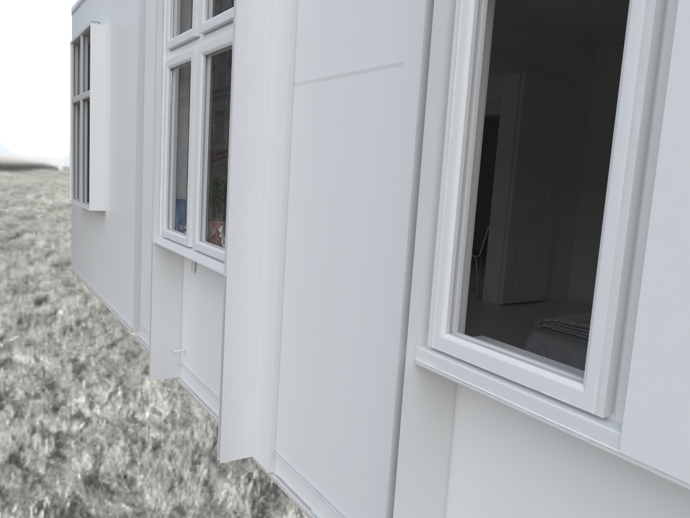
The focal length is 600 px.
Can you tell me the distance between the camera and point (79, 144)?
5884 millimetres

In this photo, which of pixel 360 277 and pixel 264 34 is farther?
pixel 264 34

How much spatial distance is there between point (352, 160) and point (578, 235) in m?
5.40

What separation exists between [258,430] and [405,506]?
114 centimetres

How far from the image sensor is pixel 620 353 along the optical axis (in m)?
1.03

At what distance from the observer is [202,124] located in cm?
272

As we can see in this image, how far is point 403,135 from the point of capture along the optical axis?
170 centimetres

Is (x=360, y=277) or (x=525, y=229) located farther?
(x=525, y=229)

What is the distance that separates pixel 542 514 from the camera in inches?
51.8

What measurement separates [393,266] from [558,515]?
2.54ft

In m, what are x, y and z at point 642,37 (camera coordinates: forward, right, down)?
(0.96, 0.48, -0.35)

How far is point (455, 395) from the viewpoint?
5.04ft

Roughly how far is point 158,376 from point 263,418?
1187 mm

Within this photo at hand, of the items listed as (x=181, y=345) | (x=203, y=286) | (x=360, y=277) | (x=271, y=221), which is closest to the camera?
(x=360, y=277)

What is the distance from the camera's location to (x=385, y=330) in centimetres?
179

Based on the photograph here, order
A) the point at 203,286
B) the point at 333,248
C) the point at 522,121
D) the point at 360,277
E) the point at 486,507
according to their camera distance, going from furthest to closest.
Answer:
the point at 522,121
the point at 203,286
the point at 333,248
the point at 360,277
the point at 486,507

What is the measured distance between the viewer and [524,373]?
118 cm

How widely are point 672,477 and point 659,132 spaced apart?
541 millimetres

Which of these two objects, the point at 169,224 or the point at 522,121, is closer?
the point at 169,224

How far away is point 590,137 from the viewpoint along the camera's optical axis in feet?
21.3

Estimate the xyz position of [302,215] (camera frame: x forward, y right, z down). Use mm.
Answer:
(2200, -155, -152)

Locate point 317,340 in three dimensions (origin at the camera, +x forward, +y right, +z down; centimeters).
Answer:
(213, -10, 30)

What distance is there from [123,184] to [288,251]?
9.00 ft
